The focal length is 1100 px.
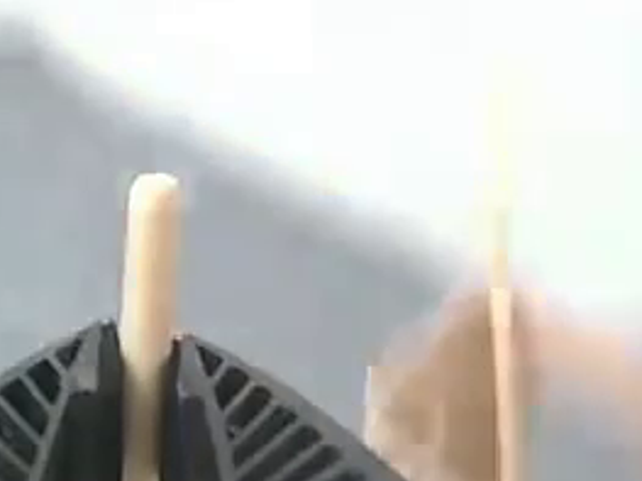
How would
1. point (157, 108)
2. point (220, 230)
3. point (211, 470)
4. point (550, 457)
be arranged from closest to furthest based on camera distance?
point (211, 470)
point (550, 457)
point (220, 230)
point (157, 108)

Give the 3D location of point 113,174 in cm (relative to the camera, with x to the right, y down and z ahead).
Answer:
(-10.7, -3.4, 56.3)

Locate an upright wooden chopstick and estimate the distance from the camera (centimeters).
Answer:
(147, 279), 12.1 centimeters

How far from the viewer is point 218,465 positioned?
100 millimetres

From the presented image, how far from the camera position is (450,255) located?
1.777 feet

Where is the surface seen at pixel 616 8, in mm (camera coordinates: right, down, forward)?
(135, -107, 512)

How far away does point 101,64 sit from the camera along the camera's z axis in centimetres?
64.1

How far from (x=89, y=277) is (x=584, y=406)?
223 mm

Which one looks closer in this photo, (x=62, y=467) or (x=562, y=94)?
(x=62, y=467)

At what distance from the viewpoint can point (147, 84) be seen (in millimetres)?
632

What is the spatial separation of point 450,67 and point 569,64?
6.6 centimetres

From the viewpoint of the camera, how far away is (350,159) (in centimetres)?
59.2

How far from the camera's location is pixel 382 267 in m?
0.530

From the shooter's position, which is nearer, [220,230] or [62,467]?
[62,467]

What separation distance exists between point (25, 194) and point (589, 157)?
281mm

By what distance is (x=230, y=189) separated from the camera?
563 mm

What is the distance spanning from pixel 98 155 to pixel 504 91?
0.212 meters

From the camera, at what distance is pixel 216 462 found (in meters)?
0.102
